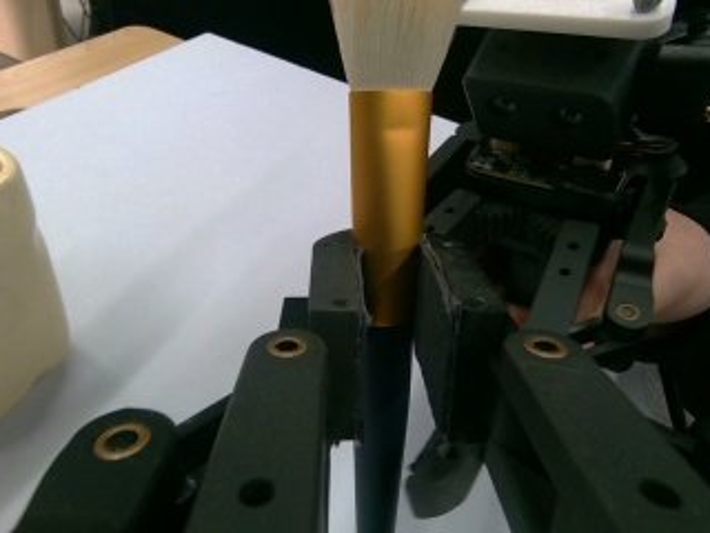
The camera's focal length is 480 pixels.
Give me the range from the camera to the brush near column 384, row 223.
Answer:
8.5 centimeters
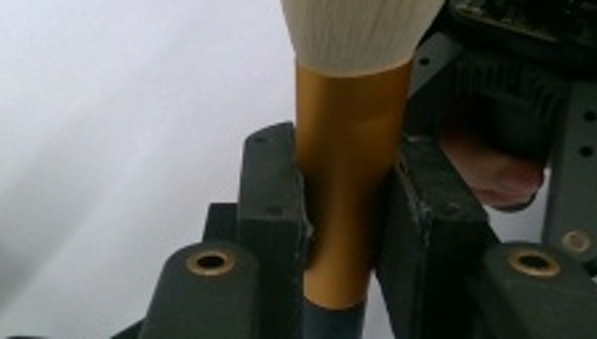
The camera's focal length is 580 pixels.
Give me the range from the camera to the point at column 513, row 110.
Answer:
18.2 centimeters
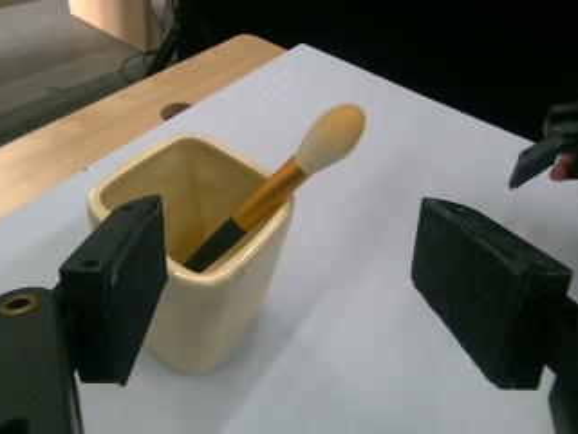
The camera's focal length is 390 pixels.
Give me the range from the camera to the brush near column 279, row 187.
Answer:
19.5 centimeters
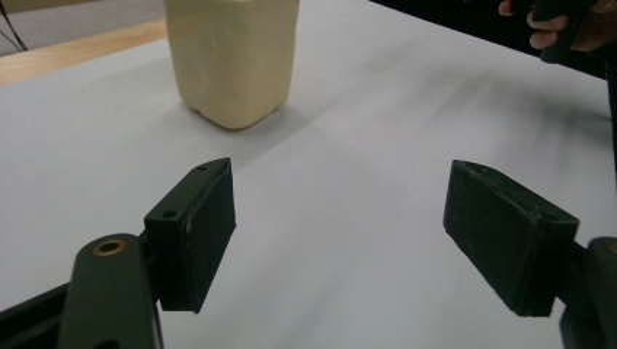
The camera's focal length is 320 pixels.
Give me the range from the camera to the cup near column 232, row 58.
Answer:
22.3 centimeters
